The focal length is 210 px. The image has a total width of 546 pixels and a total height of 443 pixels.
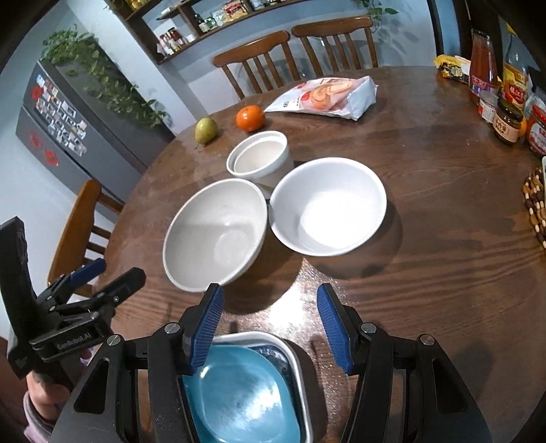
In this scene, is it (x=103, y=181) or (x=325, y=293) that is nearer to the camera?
(x=325, y=293)

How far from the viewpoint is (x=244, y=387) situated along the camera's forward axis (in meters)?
0.163

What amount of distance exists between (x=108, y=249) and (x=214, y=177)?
1.216 feet

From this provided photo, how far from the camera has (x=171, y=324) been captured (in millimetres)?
77

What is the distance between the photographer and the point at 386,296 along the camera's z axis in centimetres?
17.0

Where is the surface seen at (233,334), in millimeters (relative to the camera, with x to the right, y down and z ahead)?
(-36, 96, 181)

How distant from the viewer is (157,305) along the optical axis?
0.901 ft

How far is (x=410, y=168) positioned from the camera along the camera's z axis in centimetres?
22.3

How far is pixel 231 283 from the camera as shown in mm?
245

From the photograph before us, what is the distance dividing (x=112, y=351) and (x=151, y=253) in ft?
1.076

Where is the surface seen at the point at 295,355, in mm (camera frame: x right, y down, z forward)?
(20, 102, 154)

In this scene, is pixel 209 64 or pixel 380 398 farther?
pixel 209 64

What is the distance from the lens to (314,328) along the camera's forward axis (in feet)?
0.602

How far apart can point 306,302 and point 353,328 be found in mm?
126

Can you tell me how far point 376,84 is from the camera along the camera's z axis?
1.155 feet

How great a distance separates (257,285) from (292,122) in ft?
1.028

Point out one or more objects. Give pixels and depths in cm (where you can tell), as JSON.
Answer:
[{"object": "blue plate", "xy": [238, 391], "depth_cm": 16.3}, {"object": "steel tray", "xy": [300, 375], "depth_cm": 14.5}, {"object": "large white bowl", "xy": [214, 234], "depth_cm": 27.7}, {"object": "smaller white bowl", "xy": [327, 204], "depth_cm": 23.9}, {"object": "grey fridge", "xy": [68, 112]}, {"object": "straight-sided white cup-like bowl", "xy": [259, 159], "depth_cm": 28.3}]

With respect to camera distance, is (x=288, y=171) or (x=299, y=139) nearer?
(x=288, y=171)
